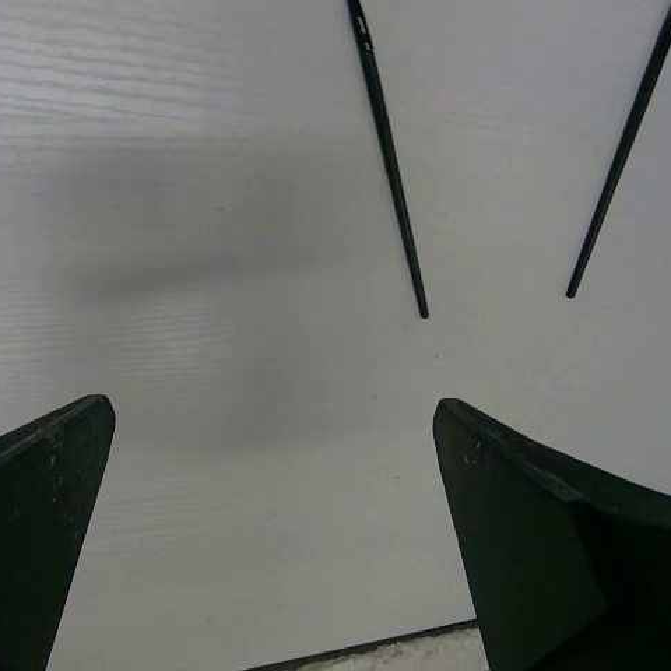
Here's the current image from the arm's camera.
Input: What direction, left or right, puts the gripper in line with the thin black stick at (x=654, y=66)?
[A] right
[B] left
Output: [A]
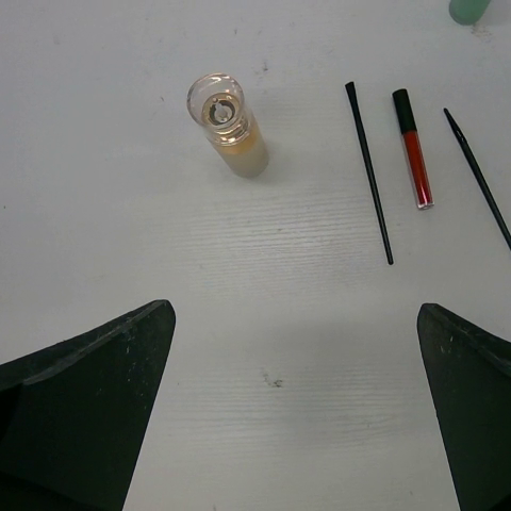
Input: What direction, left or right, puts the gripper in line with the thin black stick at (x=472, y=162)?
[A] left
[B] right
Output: [B]
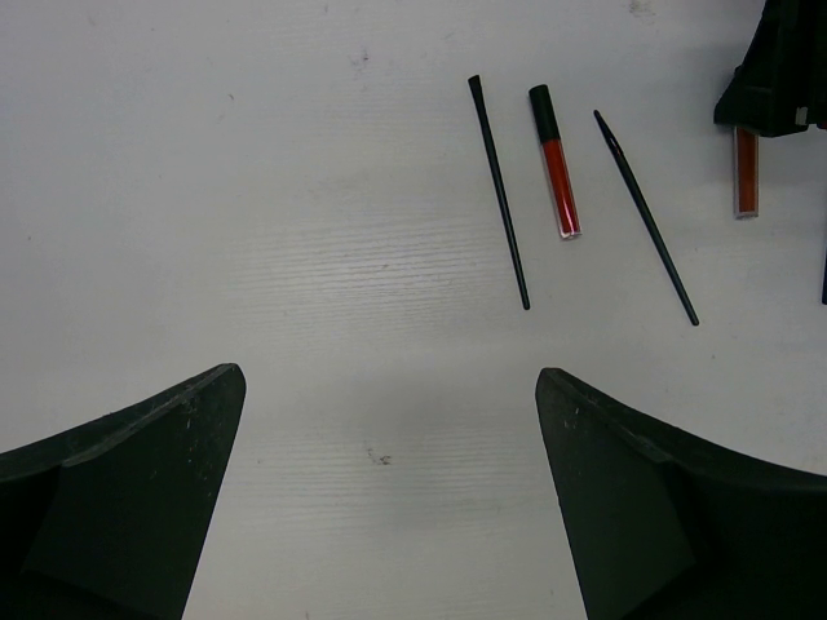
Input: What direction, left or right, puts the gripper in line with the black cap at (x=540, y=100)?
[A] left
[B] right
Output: [B]
